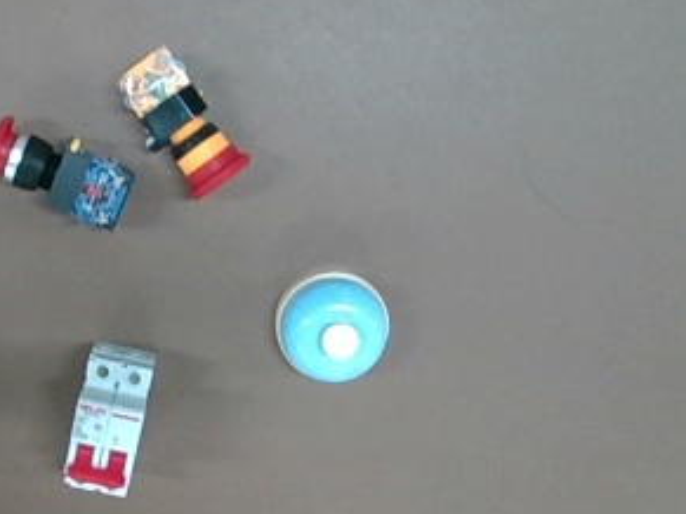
| 3D dist the spot at column 439, row 281 to the spot at column 649, row 241 (meters) | 0.120 |
| closest to lens, the spot at column 100, row 182 or the spot at column 649, row 241 | spot at column 100, row 182 |
| the spot at column 253, row 182 camera distance (meters) | 0.514 |
| distance between the spot at column 100, row 182 and the spot at column 446, row 36 (meters) | 0.202 |
| distance camera to the spot at column 602, row 192 (meters) | 0.545 |
| depth of the spot at column 446, row 36 (meters) | 0.517 |
| the spot at column 199, row 48 depth estimate (meters) | 0.498 |
